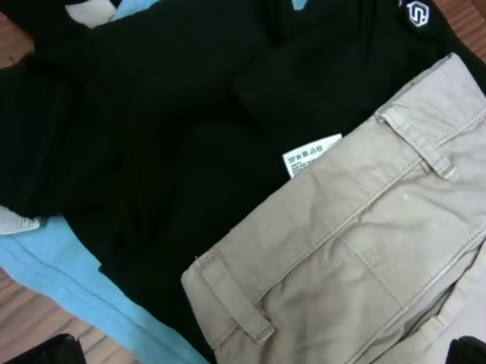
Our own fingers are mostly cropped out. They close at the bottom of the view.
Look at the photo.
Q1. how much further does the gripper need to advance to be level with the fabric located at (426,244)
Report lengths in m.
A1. 0.115 m

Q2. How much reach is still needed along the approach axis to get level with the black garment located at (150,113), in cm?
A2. 12.3 cm

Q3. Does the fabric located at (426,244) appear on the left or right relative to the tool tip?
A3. right

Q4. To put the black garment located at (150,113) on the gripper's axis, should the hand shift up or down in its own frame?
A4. up

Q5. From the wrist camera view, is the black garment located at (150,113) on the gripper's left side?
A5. yep

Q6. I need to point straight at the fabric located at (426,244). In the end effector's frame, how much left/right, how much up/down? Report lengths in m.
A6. 0.088 m to the right, 0.031 m down

